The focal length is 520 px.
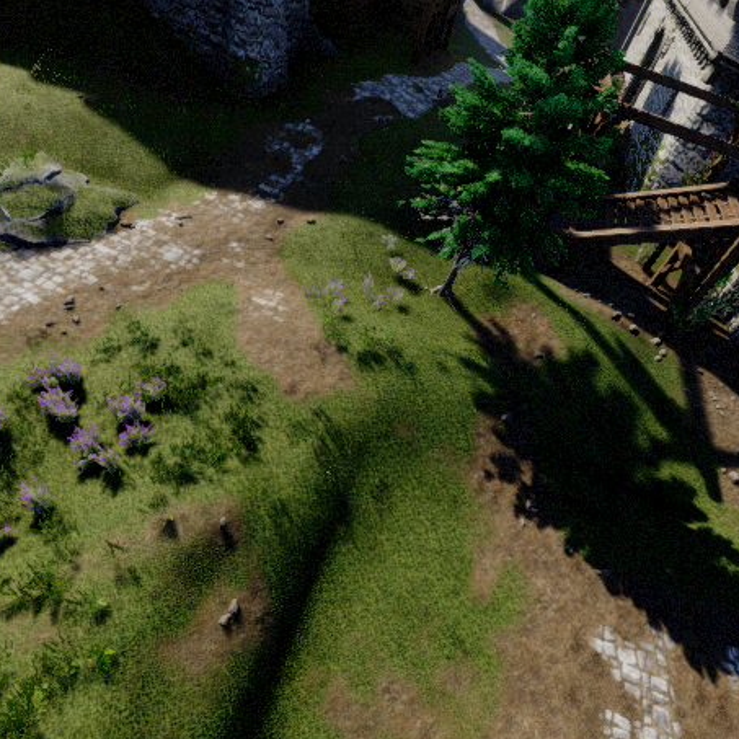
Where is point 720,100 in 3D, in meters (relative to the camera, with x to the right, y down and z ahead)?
(13.24, -10.16, 17.85)

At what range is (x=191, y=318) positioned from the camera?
50.6 feet

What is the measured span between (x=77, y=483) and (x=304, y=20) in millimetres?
22980

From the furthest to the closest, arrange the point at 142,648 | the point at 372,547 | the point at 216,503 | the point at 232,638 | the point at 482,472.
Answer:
1. the point at 482,472
2. the point at 372,547
3. the point at 216,503
4. the point at 232,638
5. the point at 142,648

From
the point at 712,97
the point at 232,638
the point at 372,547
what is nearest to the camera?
the point at 232,638

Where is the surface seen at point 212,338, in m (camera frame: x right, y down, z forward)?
(-4.30, -0.95, 14.79)

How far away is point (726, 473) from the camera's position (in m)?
15.4

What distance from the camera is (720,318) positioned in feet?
71.0

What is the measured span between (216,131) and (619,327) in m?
17.7

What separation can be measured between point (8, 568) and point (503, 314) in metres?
14.6

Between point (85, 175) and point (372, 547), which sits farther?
point (85, 175)

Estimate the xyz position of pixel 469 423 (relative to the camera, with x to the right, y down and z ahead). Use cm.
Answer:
(283, 144, 1480)

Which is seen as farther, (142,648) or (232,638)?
(232,638)

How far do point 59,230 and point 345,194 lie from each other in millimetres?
9658

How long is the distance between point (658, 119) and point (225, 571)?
53.5ft

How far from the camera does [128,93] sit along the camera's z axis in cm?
2124

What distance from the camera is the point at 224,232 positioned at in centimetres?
1848

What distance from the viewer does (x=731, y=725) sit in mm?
11394

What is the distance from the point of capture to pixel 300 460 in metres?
12.7

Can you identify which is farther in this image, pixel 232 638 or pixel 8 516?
pixel 8 516

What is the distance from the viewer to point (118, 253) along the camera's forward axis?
56.2 ft

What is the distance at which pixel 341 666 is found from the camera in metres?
11.1

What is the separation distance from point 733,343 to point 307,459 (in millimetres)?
17611
